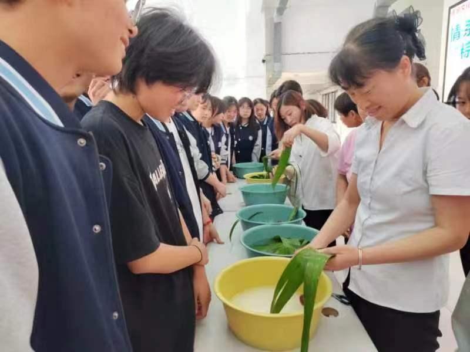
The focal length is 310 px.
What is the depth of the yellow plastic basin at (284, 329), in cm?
67.4
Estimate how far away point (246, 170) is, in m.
2.838
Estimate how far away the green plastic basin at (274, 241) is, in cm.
113.1
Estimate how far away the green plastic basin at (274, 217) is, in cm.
139.8
